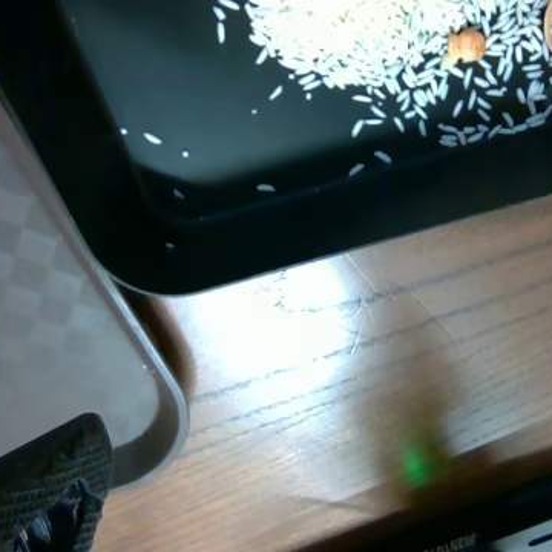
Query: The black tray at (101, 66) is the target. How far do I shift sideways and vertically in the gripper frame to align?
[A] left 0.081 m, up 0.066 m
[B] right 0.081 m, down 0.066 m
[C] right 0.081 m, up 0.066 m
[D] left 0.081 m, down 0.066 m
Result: A
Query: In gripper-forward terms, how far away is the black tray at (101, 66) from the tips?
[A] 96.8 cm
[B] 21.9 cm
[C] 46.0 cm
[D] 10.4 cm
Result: D
